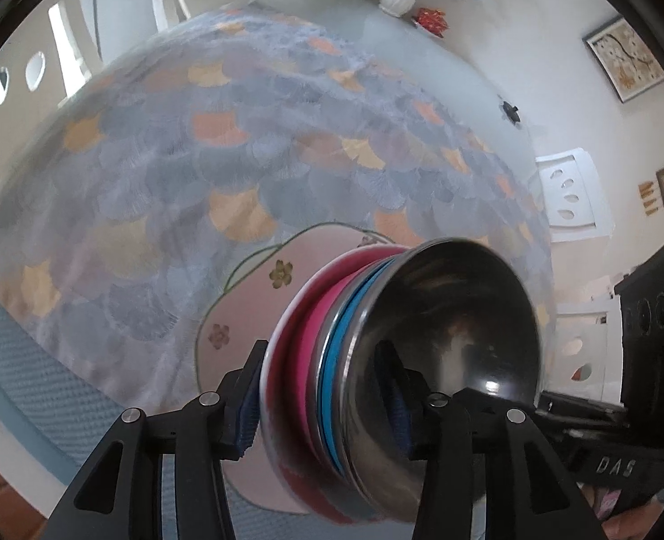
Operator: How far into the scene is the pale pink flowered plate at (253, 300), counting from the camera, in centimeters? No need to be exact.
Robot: 14 centimeters
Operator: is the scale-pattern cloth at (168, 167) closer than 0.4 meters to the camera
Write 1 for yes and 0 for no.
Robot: 1
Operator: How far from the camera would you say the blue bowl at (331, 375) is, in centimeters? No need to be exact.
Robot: 8 centimeters
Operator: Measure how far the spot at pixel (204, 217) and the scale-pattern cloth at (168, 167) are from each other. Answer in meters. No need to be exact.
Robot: 0.06 meters
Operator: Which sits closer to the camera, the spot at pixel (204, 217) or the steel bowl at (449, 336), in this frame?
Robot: the steel bowl at (449, 336)
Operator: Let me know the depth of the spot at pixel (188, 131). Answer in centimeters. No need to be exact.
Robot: 19 centimeters
